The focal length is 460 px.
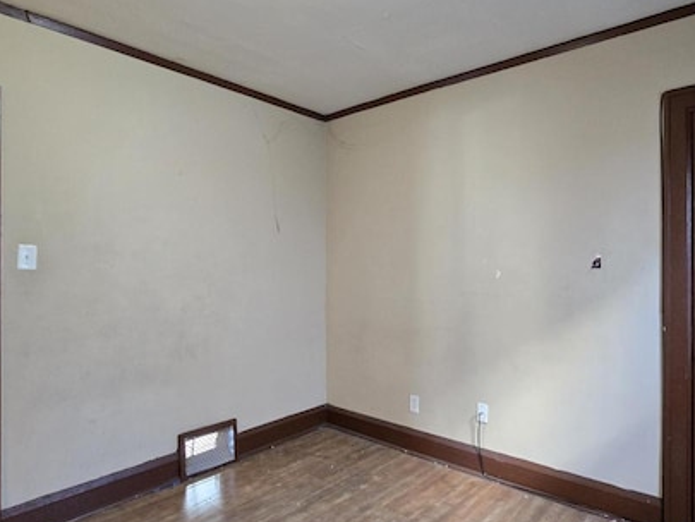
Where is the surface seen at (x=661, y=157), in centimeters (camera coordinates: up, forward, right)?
(51, 210, 155)

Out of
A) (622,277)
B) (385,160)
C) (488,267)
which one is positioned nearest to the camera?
(622,277)

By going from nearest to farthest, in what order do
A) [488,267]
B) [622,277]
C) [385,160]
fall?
[622,277]
[488,267]
[385,160]

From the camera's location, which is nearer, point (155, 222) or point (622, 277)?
point (622, 277)

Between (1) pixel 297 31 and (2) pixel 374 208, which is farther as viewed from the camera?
(2) pixel 374 208

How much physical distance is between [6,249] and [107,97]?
96cm

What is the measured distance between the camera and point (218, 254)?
124 inches

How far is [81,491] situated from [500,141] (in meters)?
3.03

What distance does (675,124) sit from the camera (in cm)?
206

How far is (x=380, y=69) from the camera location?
2920 millimetres

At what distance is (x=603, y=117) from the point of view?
230cm

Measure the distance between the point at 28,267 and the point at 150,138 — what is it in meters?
0.96

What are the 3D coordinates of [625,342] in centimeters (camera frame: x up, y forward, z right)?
(-42, 220, 144)

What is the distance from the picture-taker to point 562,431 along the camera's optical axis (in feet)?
7.95

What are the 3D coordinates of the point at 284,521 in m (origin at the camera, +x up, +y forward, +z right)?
(-1.34, 2.37, -0.31)

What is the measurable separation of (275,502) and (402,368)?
3.93ft

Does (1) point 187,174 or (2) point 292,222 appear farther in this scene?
(2) point 292,222

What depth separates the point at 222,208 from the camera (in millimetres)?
3166

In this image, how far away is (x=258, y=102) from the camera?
133 inches

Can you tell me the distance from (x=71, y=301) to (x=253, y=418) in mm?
1409

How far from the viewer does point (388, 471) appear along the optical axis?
2.89 m

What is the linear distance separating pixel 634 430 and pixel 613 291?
0.71 meters

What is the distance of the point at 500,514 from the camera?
233 cm
